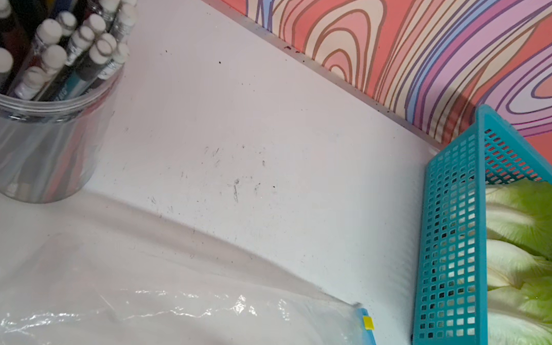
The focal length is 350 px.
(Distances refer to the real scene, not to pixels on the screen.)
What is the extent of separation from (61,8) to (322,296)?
0.340 meters

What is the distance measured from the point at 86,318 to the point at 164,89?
21.2 cm

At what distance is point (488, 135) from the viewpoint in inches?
20.93

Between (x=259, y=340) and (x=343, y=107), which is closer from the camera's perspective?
(x=259, y=340)

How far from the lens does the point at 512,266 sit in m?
0.447

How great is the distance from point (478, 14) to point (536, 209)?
26.1cm

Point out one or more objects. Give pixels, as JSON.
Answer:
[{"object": "clear zip-top bag", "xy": [180, 324]}]

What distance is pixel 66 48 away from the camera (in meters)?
0.133

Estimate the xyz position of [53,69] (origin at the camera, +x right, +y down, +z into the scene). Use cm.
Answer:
(-8.7, -3.8, 12.9)

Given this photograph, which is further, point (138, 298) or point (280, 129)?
point (280, 129)

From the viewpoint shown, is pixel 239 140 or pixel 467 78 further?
pixel 467 78

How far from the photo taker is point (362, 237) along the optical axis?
1.451 ft

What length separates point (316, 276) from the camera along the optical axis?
15.02 inches

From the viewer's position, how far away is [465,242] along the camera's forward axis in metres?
0.419

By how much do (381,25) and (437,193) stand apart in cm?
22.8

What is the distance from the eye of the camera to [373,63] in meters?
0.528

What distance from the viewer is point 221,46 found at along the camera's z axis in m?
0.412

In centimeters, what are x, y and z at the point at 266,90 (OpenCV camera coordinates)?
(-1.4, -9.4, 43.0)
